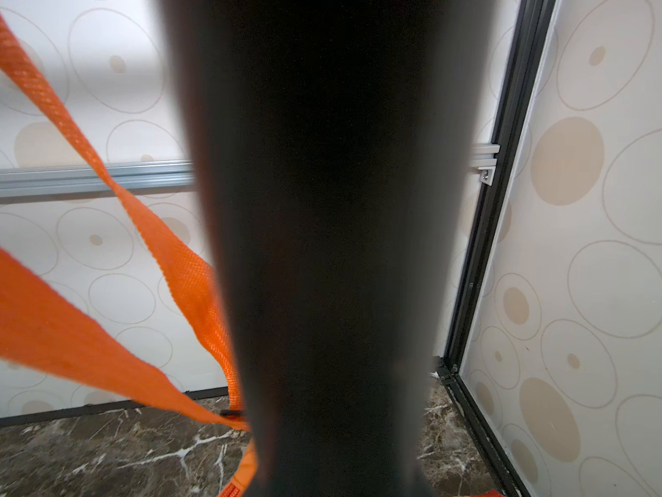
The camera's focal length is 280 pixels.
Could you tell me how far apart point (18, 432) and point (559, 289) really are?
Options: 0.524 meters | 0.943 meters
0.943 meters
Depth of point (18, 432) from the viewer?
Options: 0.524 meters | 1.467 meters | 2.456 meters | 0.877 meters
0.524 meters
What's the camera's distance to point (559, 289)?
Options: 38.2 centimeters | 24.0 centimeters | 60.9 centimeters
38.2 centimeters
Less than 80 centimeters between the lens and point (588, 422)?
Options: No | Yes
Yes
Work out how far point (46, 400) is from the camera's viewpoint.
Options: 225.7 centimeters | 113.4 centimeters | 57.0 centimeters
57.0 centimeters
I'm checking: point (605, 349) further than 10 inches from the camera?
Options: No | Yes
Yes
